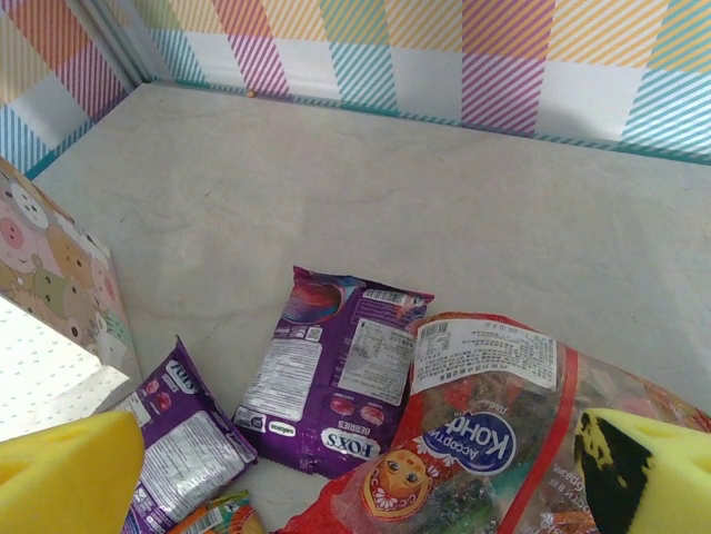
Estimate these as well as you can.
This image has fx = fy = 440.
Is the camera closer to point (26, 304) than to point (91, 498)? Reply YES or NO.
NO
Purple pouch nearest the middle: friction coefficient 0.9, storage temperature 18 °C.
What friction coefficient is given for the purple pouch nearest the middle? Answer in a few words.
0.9
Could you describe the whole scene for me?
Several packaged sweets lie on a pale, marble-look surface, in front of a backdrop with colourful checks and stripes. A box or container decorated with cartoon animal faces stands at the left. Two yellow gripper tips poke in from the lower corners.
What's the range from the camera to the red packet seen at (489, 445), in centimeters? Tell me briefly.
Looks like 23.0 centimeters.
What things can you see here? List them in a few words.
Candy packets, animal-print box, checkered backdrop, yellow gripper tips
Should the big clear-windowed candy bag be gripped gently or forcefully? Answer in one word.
Gently
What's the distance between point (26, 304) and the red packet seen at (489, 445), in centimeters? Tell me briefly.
Around 30.1 centimeters.
